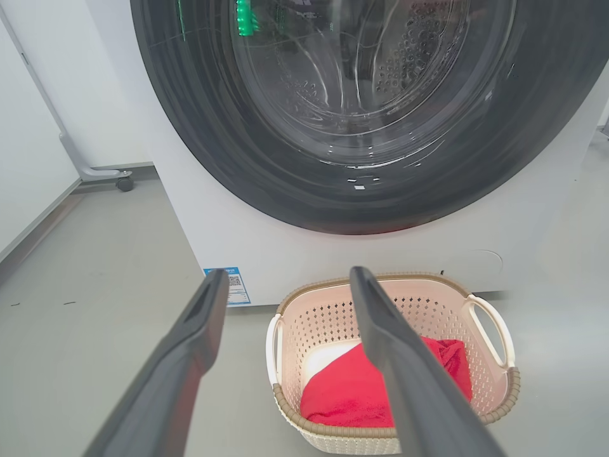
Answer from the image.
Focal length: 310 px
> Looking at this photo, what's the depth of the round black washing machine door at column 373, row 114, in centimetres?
Close to 39.5 cm.
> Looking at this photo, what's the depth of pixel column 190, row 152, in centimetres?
Close to 35.9 cm.
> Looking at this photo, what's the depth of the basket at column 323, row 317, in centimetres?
Close to 49.4 cm.
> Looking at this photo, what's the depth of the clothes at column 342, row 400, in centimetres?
Close to 38.0 cm.
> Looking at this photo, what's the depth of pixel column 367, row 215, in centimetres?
Close to 39.5 cm.
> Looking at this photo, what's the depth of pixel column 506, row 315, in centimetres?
Close to 55.1 cm.
